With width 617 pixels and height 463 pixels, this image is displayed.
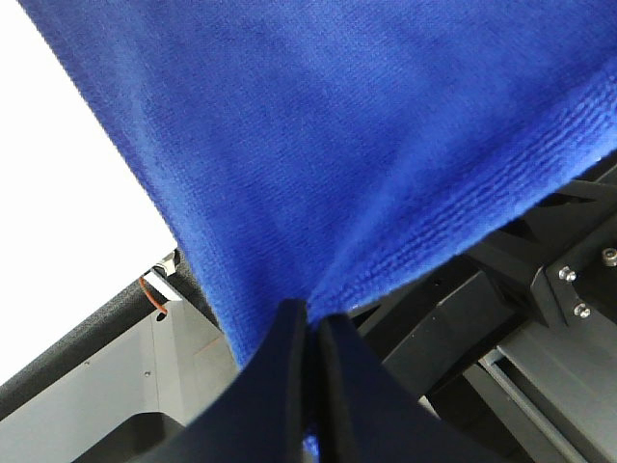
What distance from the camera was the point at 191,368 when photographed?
89.8 centimetres

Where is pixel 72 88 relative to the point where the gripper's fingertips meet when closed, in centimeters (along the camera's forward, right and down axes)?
(7.4, -9.5, -8.1)

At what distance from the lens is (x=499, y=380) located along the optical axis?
403 mm

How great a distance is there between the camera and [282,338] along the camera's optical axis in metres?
0.096

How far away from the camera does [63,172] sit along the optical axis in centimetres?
20.8

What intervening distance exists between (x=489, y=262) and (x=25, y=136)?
284mm

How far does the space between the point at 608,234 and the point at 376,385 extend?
0.257 m

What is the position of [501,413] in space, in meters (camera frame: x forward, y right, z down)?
(0.362, 0.147, 0.153)

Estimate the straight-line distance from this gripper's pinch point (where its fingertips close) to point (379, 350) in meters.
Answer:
0.248

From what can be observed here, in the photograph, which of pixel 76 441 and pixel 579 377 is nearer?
pixel 579 377

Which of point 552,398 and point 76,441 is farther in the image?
point 76,441

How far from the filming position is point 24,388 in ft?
3.489

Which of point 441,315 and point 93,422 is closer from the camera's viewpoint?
point 441,315

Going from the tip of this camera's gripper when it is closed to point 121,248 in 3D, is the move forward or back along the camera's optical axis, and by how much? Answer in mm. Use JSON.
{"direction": "forward", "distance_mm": 111}

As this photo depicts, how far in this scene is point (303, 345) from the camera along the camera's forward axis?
0.309 feet

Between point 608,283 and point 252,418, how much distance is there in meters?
0.268

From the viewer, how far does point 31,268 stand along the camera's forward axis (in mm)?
223

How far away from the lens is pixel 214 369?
0.935m

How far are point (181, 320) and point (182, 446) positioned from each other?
992 millimetres

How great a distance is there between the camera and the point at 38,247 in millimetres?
219

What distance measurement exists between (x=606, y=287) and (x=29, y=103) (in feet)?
0.993

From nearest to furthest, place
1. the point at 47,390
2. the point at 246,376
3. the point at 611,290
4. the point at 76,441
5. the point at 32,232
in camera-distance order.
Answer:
the point at 246,376
the point at 32,232
the point at 611,290
the point at 76,441
the point at 47,390

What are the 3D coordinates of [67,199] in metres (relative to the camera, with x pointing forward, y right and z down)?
(0.214, -0.106, -0.005)

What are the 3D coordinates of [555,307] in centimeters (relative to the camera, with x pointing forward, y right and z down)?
(29.9, 15.5, 6.0)

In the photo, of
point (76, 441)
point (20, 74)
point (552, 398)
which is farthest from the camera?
point (76, 441)

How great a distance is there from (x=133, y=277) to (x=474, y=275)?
0.244 metres

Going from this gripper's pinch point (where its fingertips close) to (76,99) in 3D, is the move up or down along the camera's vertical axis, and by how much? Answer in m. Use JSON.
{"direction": "up", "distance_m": 0.077}
